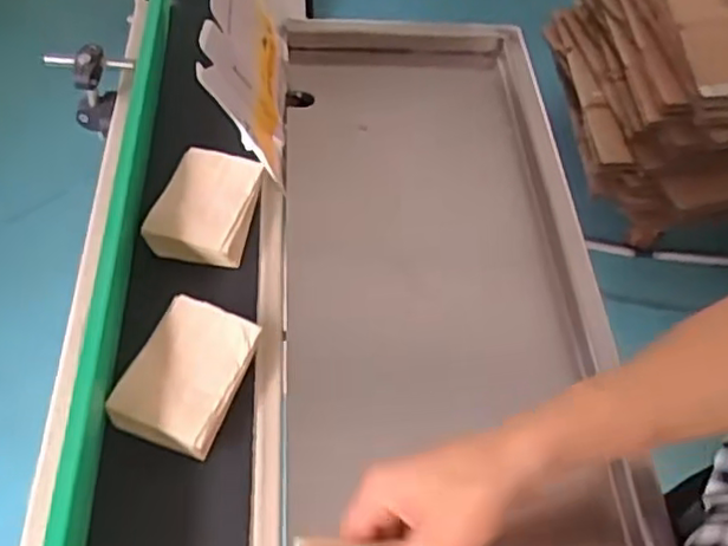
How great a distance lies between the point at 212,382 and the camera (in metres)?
0.53

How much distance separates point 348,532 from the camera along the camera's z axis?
1.459 ft

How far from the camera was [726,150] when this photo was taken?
1572 millimetres

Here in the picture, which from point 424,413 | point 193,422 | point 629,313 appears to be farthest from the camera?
point 629,313

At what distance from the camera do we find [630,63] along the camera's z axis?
5.560ft

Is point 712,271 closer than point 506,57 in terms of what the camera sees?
No

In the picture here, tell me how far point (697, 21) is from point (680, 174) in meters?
0.32

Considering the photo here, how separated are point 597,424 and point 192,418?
0.865 feet

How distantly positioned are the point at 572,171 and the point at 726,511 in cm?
162.7

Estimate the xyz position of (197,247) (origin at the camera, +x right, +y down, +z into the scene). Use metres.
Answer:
(-0.134, -0.021, 0.599)

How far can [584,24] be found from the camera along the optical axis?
1.89 metres

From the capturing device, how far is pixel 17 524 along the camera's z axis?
2222mm

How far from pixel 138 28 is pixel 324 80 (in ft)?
0.74

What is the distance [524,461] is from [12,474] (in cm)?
221.2

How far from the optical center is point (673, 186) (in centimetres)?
159.5

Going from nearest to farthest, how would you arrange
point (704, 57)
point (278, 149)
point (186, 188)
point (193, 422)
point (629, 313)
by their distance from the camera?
point (193, 422) → point (186, 188) → point (278, 149) → point (704, 57) → point (629, 313)

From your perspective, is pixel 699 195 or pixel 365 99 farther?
pixel 699 195

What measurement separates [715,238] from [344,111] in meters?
1.29

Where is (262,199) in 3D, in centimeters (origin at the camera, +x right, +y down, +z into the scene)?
(-8.7, -6.4, 64.1)

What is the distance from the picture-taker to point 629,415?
41.9 cm

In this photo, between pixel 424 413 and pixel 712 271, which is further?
pixel 712 271

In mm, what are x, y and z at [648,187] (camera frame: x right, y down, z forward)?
(584, -177, 1585)

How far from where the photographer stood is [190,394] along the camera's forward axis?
0.52 metres
